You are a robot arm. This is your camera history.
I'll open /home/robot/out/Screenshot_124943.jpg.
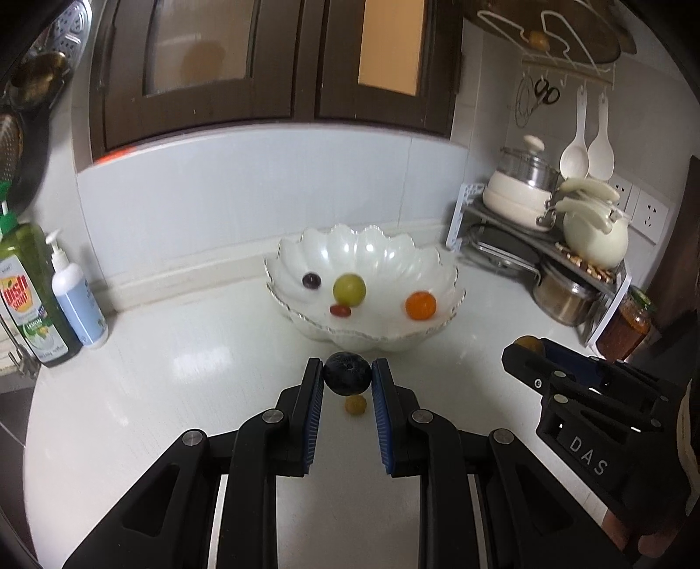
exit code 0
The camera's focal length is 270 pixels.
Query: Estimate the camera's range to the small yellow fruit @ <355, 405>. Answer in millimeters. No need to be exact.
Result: approximately 260 mm
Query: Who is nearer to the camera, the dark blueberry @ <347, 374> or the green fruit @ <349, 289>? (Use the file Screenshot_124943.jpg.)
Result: the dark blueberry
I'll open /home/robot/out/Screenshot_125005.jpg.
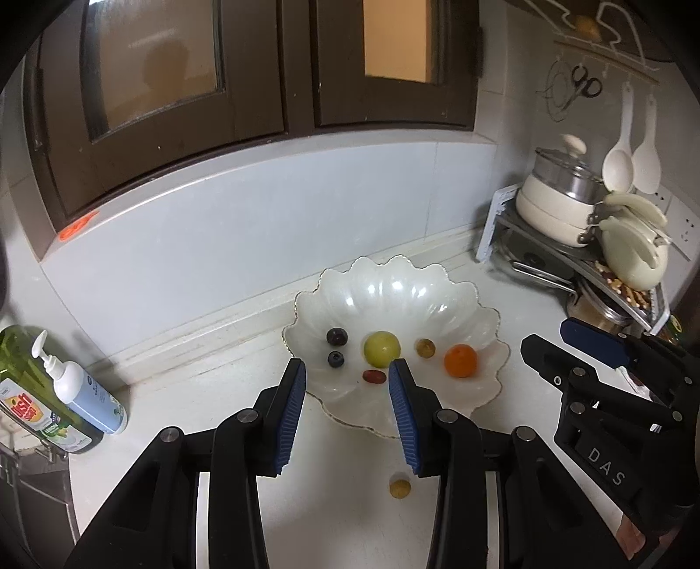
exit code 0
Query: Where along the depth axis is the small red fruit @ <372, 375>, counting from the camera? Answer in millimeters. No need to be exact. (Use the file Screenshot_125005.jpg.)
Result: approximately 327 mm
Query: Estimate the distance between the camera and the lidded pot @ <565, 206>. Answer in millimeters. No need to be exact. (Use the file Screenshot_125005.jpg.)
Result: approximately 318 mm
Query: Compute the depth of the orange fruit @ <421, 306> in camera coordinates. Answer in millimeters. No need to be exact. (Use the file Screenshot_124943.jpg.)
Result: approximately 365 mm
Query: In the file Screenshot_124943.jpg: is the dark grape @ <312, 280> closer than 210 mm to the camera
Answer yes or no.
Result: no
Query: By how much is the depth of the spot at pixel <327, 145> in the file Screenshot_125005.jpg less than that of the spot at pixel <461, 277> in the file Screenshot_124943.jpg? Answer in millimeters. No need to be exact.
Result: 220 mm
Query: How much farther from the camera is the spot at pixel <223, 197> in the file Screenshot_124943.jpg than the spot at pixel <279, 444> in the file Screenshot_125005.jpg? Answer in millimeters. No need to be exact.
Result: 292 mm
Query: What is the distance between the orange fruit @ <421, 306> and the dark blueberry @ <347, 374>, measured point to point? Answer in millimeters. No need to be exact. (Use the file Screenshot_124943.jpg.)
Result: approximately 273 mm
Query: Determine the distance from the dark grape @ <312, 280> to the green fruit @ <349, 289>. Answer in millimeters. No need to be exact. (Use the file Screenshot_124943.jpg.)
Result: approximately 68 mm
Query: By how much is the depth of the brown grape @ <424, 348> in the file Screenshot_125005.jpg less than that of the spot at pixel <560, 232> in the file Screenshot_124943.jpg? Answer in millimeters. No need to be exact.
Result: 96 mm
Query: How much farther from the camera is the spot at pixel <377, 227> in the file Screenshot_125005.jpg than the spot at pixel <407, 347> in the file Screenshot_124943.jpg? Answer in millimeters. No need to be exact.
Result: 100 mm
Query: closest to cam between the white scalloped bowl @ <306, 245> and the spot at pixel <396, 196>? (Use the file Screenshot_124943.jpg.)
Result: the white scalloped bowl @ <306, 245>
